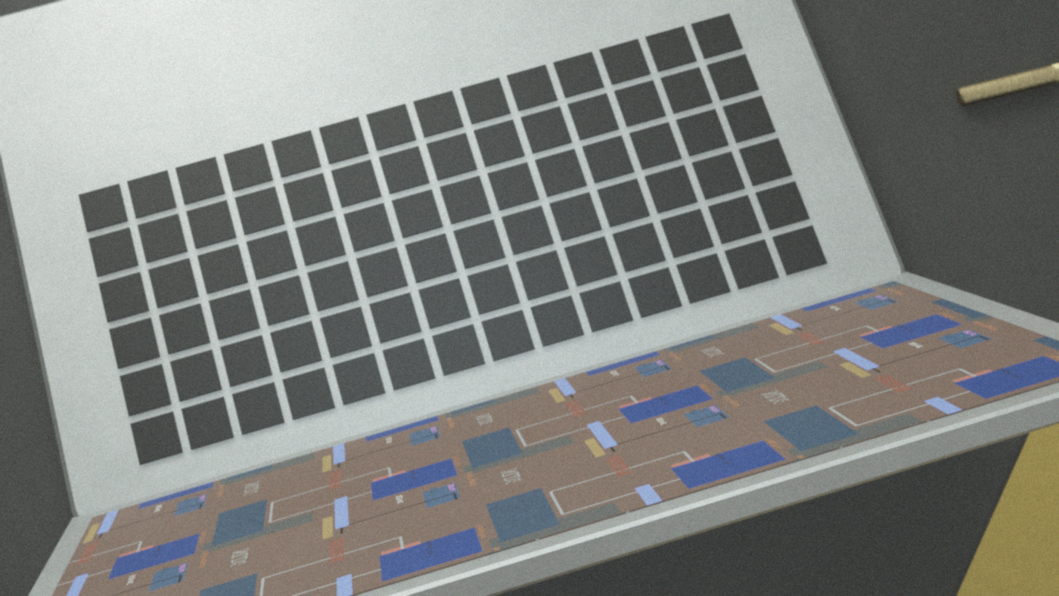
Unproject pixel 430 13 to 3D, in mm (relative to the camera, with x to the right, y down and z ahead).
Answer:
(-40, -113, 664)

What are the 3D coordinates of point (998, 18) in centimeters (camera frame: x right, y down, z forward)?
(18.8, -11.2, 67.2)

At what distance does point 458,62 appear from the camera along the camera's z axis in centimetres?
65.6

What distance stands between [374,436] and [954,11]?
29.1 cm

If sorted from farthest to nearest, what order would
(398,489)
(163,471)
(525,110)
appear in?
(525,110) > (163,471) > (398,489)

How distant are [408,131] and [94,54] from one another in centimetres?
13.1

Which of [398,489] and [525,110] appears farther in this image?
[525,110]

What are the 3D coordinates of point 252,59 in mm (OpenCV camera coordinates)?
(-109, -94, 659)

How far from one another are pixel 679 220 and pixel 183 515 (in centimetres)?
21.3

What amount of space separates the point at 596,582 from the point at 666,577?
0.025m

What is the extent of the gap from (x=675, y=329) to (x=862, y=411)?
0.163 metres

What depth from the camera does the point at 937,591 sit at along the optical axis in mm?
593

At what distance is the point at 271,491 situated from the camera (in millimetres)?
554

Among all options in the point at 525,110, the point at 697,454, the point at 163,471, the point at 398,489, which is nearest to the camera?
the point at 697,454

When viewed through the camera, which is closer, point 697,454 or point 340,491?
point 697,454

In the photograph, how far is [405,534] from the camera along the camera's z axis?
0.462 meters

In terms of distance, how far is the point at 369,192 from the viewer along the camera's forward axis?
63.7 centimetres

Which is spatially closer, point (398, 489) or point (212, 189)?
point (398, 489)

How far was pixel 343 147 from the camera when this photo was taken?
644 mm

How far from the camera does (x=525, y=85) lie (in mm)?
651

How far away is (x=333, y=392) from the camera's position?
611mm

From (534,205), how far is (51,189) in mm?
185

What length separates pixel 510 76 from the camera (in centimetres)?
65.3
